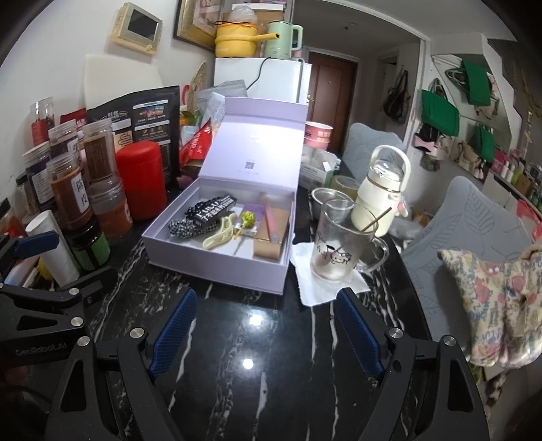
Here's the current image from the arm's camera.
The depth of the point at (300, 60) is 0.853 m.
Between the point at (91, 269) and the point at (146, 153), the distance is 0.236 m.
Of the two, the point at (202, 154) and the point at (307, 273), the one nearest the camera is the point at (307, 273).
By my estimate, the point at (146, 153) is 0.326 m from the camera.
With the point at (91, 269) set to zero depth, the point at (374, 204) sits at 0.106 m.
The straight-line distance between the point at (300, 60) and the point at (307, 273) is 1.139 m.
The distance between the lens and the point at (171, 294) is 0.269 m.
